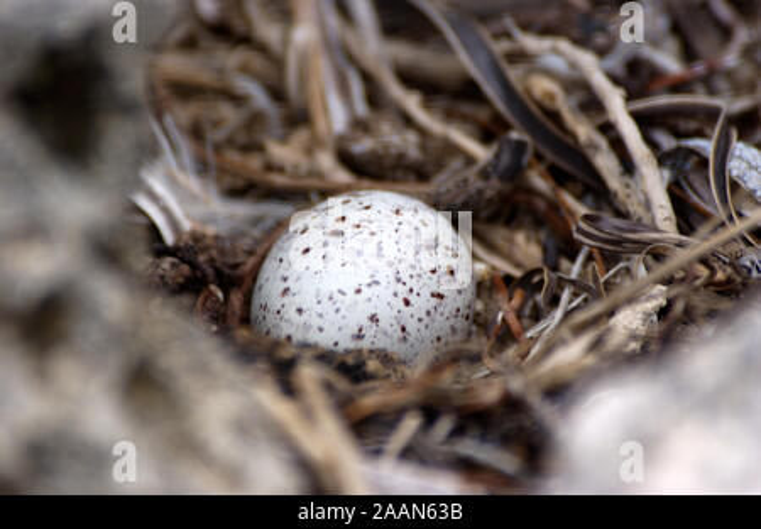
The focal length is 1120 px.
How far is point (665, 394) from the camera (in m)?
0.12
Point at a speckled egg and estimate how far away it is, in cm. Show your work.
Location: (367, 278)
Opposite edges: (254, 286), (470, 272)
Size in pixels = sqrt((470 - 254)^2 + (286 - 272)^2) = 216 px
True size ≈ 3.1 cm
Distance from the camera = focal length * true size / size in pixels = 1120 * 3.1 / 216 = 16.1 cm
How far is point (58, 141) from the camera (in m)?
0.12
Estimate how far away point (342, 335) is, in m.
0.15
